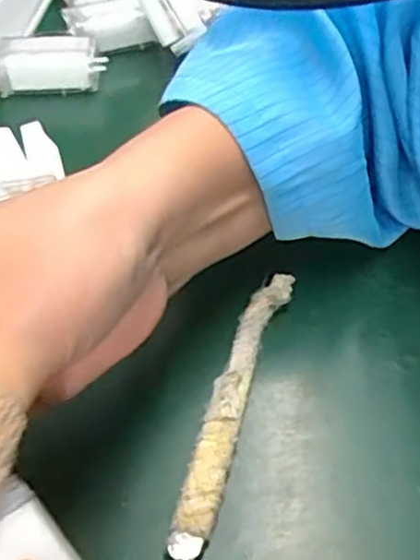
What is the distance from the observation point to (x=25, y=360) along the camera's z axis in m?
0.157

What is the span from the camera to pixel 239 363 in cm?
25.1

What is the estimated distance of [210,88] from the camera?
27.4 centimetres

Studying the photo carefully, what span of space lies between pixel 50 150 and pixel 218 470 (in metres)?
0.212

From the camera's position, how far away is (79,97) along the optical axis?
403 mm

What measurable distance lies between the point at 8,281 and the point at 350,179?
143 millimetres

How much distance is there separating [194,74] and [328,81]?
0.194 ft

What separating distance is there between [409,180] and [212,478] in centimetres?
16.2

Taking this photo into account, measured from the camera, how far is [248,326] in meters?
0.262

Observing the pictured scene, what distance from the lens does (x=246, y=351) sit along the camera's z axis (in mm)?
255

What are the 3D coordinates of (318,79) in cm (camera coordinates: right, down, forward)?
(4.2, -7.7, 25.5)

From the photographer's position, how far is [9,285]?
164 millimetres

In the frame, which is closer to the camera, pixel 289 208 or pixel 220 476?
pixel 220 476

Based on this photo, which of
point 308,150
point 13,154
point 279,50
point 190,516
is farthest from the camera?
point 13,154

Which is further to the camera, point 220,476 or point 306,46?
point 306,46

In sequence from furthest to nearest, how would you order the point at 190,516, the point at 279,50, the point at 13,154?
the point at 13,154 → the point at 279,50 → the point at 190,516

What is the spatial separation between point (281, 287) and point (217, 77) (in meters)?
0.091

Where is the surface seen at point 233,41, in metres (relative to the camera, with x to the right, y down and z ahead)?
(0.010, -0.100, 0.280)

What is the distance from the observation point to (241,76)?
0.270m

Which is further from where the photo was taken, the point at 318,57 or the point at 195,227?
the point at 318,57

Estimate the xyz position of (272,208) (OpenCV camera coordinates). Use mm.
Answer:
(24, -27, 247)

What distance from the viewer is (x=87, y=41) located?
407 millimetres

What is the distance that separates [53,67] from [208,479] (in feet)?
0.922
